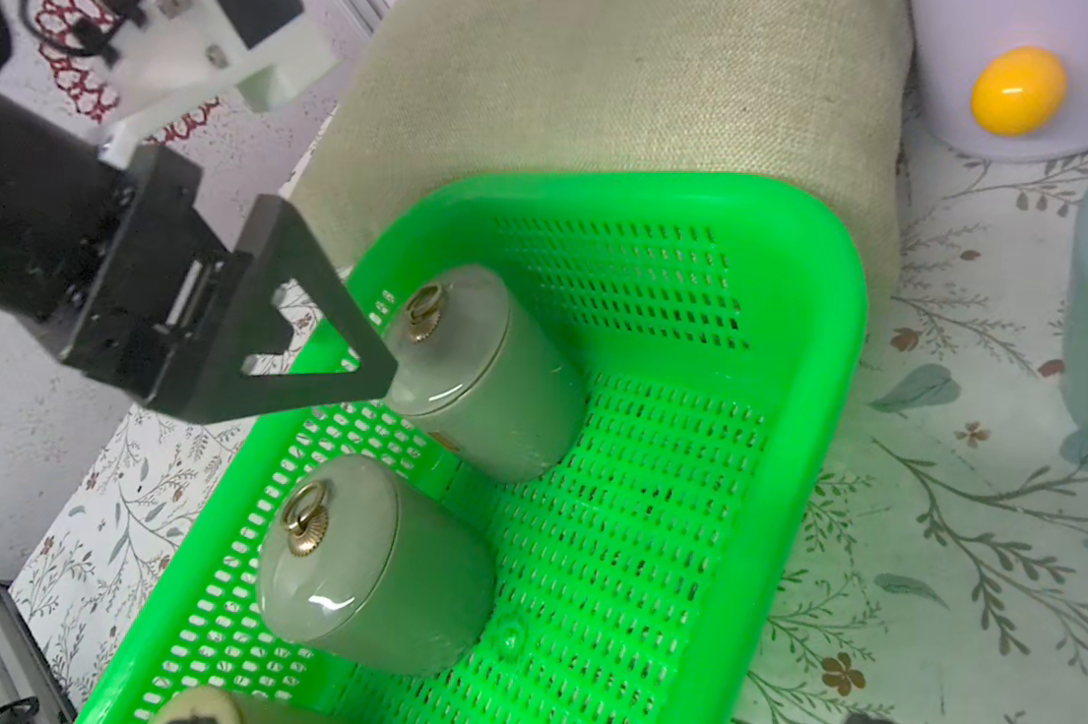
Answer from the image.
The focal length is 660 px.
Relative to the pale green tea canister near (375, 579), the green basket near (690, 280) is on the right in the image.
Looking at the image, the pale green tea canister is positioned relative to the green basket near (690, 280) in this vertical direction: down.
